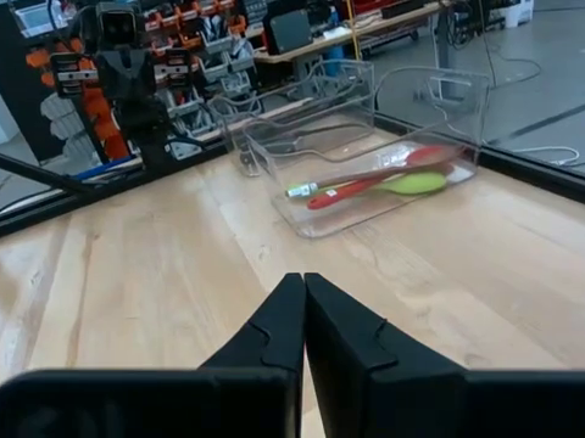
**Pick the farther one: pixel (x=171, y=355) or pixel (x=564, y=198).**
pixel (x=564, y=198)

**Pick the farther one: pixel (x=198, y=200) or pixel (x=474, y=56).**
pixel (x=474, y=56)

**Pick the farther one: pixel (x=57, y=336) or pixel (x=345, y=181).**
pixel (x=345, y=181)

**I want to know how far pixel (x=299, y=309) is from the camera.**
roughly 8.0 cm

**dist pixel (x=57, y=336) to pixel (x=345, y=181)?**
roughly 35.8 cm

